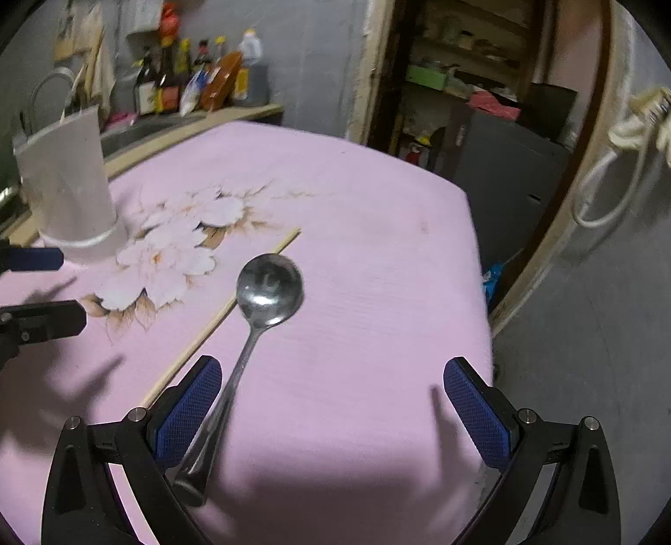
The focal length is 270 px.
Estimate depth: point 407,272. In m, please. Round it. Approximately 0.21 meters.
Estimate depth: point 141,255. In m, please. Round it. Approximately 0.18 meters.
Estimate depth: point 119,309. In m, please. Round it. Approximately 0.14 meters.
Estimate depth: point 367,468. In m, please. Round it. Approximately 0.10 meters.
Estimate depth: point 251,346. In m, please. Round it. Approximately 0.14 meters.
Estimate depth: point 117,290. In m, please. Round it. Approximately 0.15 meters.
